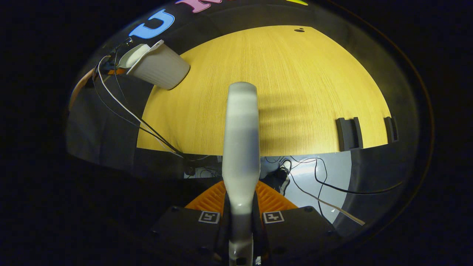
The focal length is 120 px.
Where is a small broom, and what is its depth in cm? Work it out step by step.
Position in the image: (240, 140)
Endpoints: (221, 173), (259, 174)
Span in the image = √((259 - 221)² + (174 - 173)²) = 38 px
Physical span ≈ 3.2 cm
Distance = focal length · physical span / span in the image = 120 · 3.2 / 38 = 10.1 cm
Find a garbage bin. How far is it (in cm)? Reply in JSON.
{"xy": [159, 68], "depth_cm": 31.3}
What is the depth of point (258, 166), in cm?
9.8
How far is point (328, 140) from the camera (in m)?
0.18
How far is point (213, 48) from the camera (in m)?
0.41
